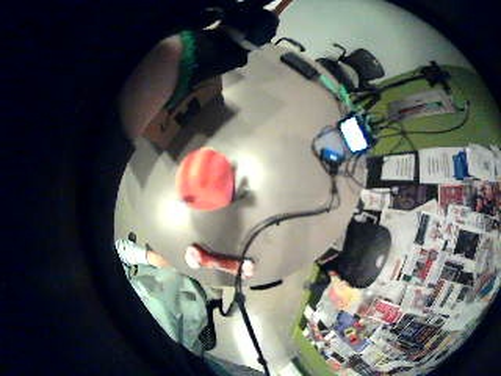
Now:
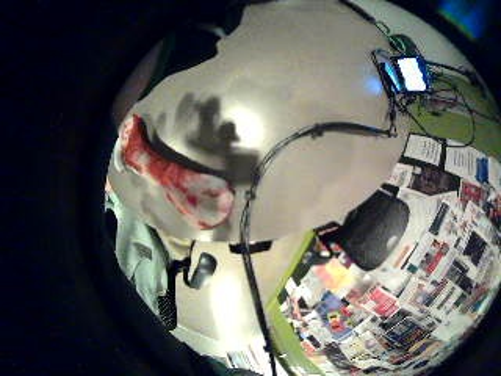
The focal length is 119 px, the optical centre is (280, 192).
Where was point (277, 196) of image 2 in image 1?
[266, 265]
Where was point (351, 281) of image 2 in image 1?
[358, 298]
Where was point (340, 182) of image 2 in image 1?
[299, 250]
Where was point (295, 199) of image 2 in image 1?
[275, 264]
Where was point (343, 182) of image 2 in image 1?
[301, 249]
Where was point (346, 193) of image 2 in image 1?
[306, 253]
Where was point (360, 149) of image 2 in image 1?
[310, 229]
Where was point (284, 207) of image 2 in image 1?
[270, 268]
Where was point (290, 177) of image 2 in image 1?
[270, 257]
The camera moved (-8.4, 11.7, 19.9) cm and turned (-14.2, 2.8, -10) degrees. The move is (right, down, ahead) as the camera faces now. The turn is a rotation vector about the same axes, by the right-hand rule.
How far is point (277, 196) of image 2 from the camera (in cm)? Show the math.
In image 1: (266, 265)
Lens distortion: too large to triangulate
Depth: about 15.5 cm
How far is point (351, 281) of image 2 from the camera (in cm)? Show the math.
In image 1: (358, 298)
Lens distortion: too large to triangulate
Depth: about 68.4 cm
